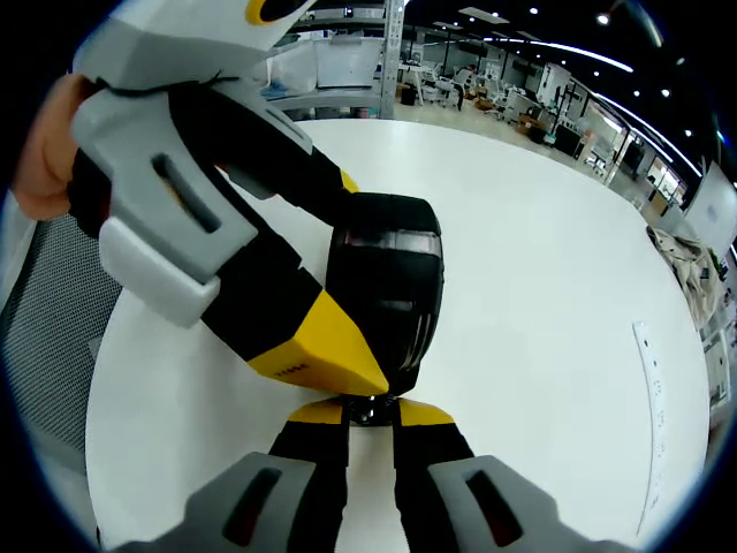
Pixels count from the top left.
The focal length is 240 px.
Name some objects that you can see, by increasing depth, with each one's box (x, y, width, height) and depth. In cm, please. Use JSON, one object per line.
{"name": "cardboard box", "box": [516, 114, 30, 21], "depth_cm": 277.3}
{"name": "white office chair", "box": [435, 77, 23, 30], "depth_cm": 310.1}

